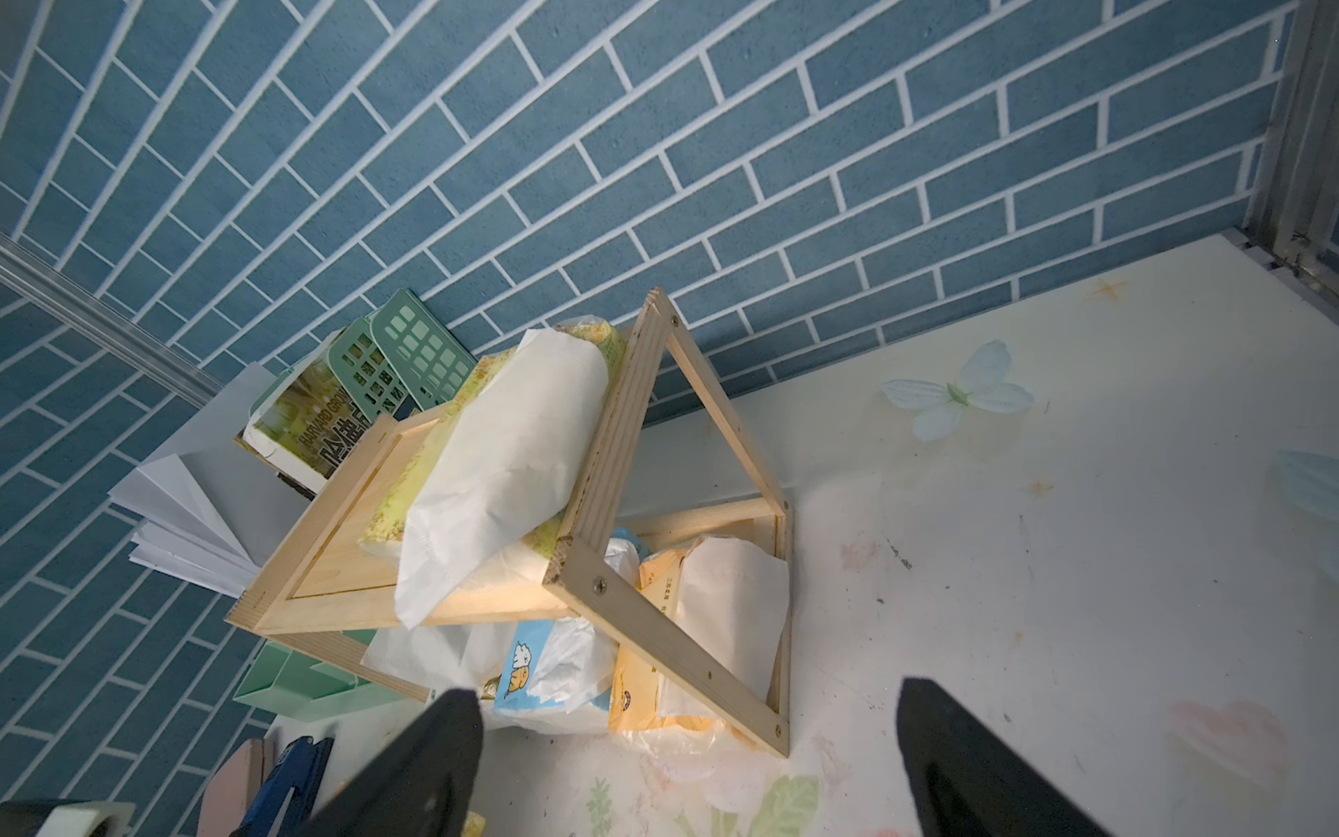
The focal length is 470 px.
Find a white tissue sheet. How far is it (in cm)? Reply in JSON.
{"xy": [499, 483], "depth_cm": 17.4}
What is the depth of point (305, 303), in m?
0.604
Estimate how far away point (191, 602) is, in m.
0.667
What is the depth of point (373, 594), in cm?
27.4
